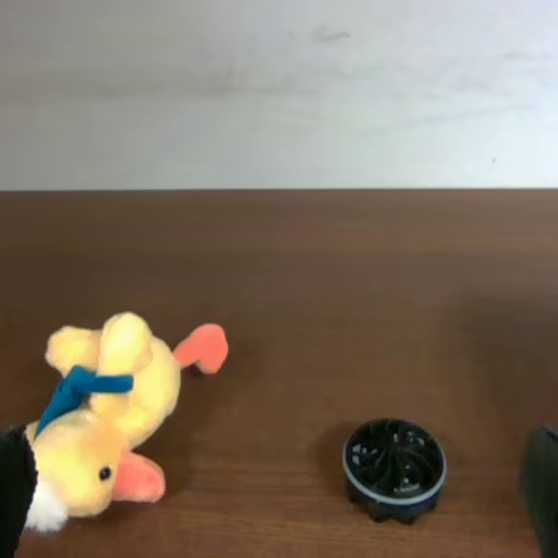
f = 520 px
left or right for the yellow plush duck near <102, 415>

left

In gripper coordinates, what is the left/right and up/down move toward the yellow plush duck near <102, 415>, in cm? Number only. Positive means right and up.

-9.2, -11.2

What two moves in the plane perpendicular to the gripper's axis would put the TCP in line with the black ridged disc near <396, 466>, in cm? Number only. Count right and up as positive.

5.9, -13.2

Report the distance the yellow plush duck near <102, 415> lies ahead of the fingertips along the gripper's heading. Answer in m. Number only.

0.137

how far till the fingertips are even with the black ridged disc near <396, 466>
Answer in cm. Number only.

12.2

